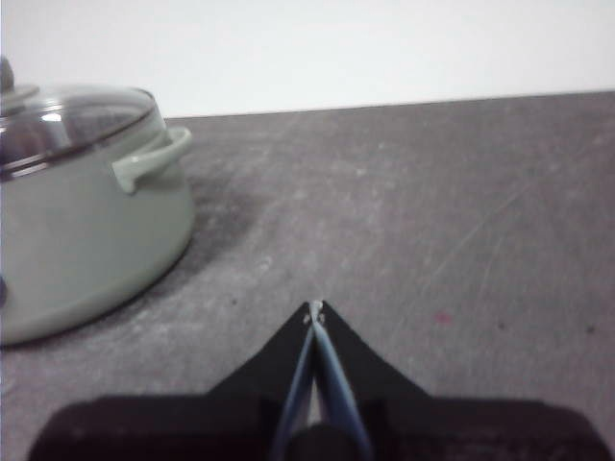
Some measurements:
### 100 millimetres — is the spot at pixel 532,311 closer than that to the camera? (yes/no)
no

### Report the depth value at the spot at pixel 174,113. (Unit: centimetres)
Around 84.8 centimetres.

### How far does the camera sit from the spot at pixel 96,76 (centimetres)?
It's about 83.7 centimetres away.

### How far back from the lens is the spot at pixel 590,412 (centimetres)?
Around 22.9 centimetres.

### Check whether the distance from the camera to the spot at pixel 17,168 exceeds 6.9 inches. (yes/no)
yes

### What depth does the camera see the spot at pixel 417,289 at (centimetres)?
About 32.9 centimetres from the camera.

